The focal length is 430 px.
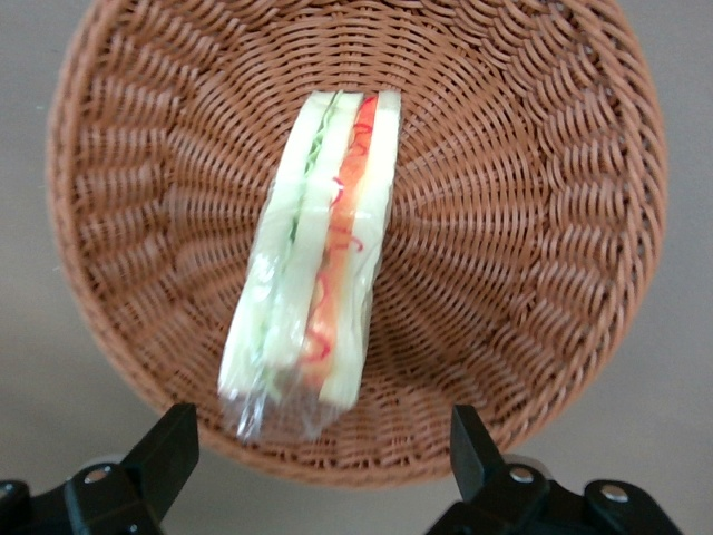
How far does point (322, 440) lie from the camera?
24.9 centimetres

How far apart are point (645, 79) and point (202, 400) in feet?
0.87

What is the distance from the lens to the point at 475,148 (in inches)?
9.07

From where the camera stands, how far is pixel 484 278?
0.805 ft

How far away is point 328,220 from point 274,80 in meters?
0.10

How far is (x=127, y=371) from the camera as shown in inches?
9.13

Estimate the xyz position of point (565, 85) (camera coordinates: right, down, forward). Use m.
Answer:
(0.096, -0.087, 0.200)

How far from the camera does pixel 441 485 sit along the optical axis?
0.953 feet

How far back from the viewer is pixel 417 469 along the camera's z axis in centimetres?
23.3

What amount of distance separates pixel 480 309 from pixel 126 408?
0.25m

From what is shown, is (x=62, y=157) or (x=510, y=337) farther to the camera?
(x=510, y=337)

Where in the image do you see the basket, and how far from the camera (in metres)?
(534, 223), 0.234 metres

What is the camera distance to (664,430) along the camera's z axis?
0.873 ft

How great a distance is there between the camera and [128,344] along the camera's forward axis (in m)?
0.23

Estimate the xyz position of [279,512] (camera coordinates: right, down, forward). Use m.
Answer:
(-0.058, 0.171, 0.308)

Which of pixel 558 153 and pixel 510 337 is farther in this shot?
pixel 510 337

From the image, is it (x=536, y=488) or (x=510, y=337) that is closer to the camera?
(x=536, y=488)

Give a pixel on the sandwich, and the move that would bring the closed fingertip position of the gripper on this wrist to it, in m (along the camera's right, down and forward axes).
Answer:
(323,255), offset (-0.002, -0.059, 0.010)

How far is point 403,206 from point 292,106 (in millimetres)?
82
